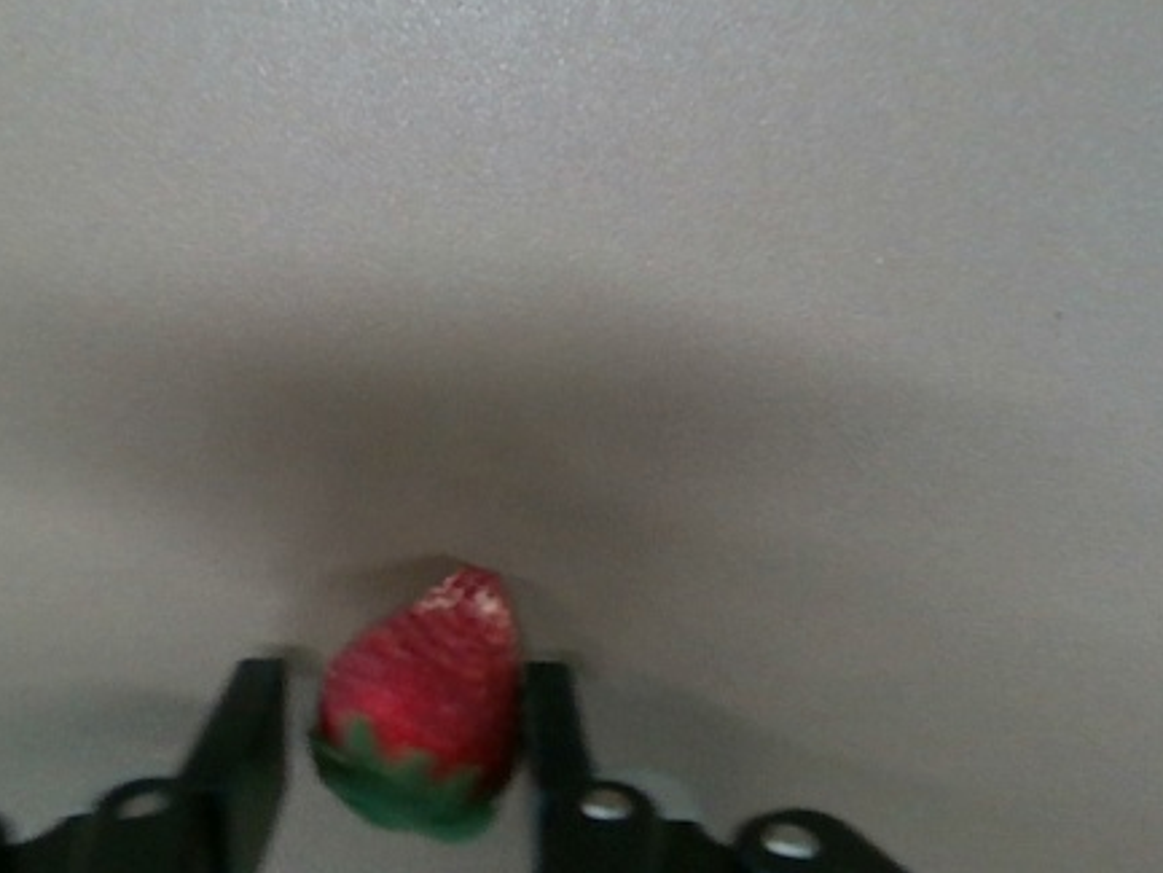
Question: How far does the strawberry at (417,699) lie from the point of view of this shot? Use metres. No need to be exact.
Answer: Roughly 0.14 m from the viewpoint.

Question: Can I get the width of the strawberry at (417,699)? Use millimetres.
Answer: The strawberry at (417,699): about 27 mm.

